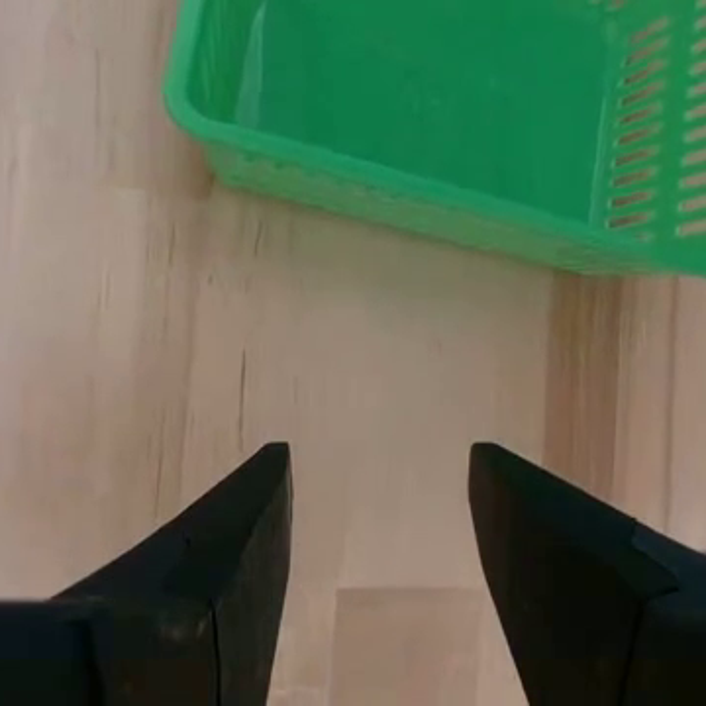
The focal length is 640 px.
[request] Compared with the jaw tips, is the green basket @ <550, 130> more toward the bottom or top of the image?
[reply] The green basket @ <550, 130> is closer to the top edge than the jaw tips.
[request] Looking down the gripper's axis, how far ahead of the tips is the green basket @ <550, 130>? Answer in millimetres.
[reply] 125 mm forward.
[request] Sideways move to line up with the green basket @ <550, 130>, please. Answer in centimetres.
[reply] Something like 6.1 cm to the right.
